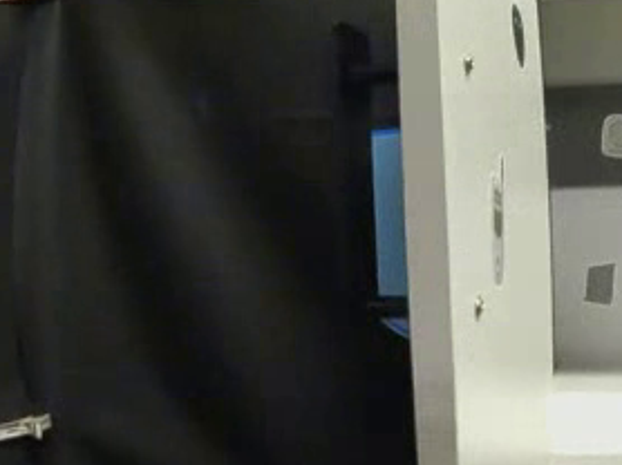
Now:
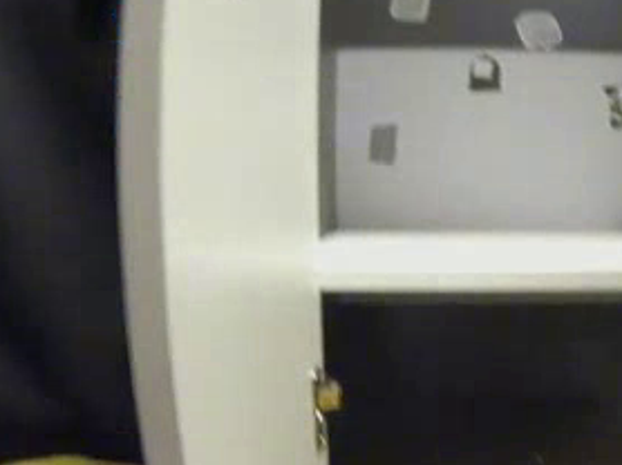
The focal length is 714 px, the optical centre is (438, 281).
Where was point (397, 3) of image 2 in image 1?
[607, 139]
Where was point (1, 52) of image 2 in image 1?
[210, 171]
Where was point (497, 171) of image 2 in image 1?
out of view
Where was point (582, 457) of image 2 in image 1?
out of view
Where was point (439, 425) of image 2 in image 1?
out of view
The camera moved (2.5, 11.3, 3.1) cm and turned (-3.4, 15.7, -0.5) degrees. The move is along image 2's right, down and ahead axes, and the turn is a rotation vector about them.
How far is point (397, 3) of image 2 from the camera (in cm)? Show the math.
Match in image 1: (607, 139)
Lens distortion: too large to triangulate
Depth ≈ 68.4 cm
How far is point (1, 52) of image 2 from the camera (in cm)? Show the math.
Match in image 1: (210, 171)
Lens distortion: too large to triangulate
Depth ≈ 74.5 cm
